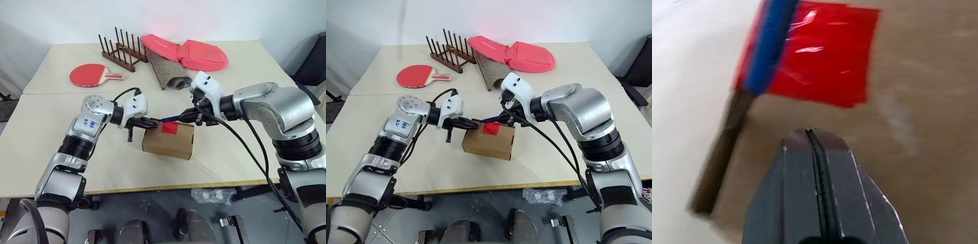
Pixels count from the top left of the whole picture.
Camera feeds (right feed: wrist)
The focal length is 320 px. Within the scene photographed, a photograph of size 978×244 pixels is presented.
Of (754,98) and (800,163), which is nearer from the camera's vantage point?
(800,163)

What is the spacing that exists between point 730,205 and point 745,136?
0.075 feet

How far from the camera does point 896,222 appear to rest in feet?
0.21

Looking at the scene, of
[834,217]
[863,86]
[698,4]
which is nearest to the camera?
[834,217]

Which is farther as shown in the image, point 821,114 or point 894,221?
point 821,114

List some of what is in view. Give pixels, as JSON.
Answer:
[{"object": "tape", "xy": [823, 64]}]

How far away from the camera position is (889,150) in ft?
0.33

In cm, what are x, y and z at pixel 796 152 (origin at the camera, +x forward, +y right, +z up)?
(7.5, -0.5, -0.7)

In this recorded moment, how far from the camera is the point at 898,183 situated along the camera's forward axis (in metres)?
0.09

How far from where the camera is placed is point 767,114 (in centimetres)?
10.7

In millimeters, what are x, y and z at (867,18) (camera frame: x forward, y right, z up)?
(126, 20, 40)

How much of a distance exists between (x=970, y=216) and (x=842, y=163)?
0.04 metres

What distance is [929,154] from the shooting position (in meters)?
0.10

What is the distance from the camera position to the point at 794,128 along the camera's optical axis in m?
0.10

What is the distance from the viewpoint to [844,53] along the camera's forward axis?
11.8 cm

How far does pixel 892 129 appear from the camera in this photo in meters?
0.10

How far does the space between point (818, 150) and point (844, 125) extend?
31 millimetres
